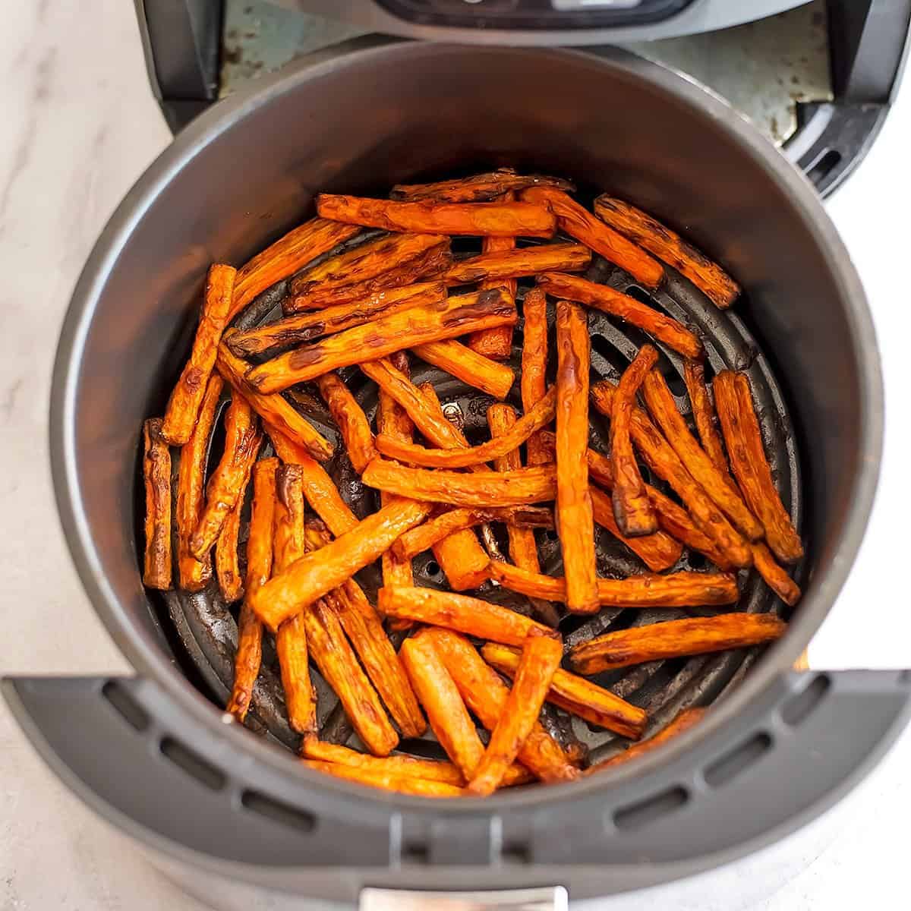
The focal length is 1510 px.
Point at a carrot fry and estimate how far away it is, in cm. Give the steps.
Pixel: (575, 459)
Endpoints: (566, 301), (580, 612)
Span in the image = sqrt((580 - 566)**2 + (612 - 301)**2) = 311 px
Actual span ~ 8.8 cm
Distance = focal length * actual span / span in the image = 1510 * 8.8 / 311 = 42.7 cm
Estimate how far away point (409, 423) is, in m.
0.452
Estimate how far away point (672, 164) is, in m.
0.434
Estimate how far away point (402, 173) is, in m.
0.463
